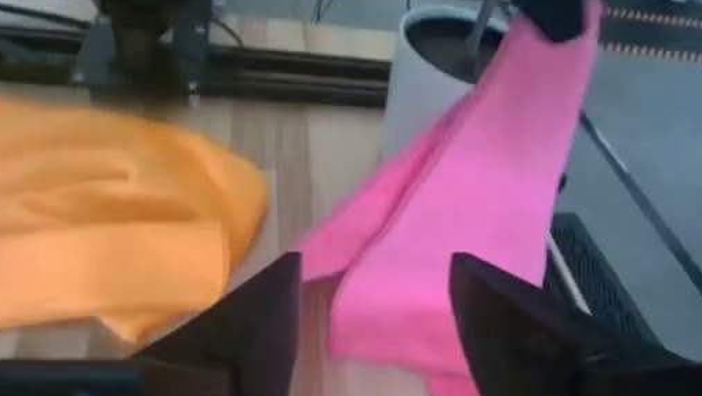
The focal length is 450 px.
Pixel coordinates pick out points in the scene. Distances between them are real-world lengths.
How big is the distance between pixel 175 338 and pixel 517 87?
0.143m

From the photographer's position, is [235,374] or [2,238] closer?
[235,374]

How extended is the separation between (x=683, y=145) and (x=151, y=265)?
105.38 inches

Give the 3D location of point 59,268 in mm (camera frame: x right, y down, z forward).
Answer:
(-201, 49, 300)

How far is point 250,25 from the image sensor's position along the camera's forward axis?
582mm

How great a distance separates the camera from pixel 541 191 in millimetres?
179

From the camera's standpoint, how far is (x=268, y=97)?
490 mm

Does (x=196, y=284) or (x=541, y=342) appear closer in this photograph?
(x=541, y=342)

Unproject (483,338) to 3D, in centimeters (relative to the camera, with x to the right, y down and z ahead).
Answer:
(2.6, 2.7, 8.8)

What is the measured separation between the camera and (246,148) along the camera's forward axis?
441mm

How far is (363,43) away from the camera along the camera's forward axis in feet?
2.002

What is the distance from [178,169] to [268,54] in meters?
0.209

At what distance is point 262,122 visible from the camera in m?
0.470

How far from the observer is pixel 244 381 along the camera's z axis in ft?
0.200

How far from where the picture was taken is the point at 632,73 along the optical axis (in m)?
2.692

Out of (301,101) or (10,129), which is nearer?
(10,129)

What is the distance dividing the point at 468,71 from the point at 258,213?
211 millimetres
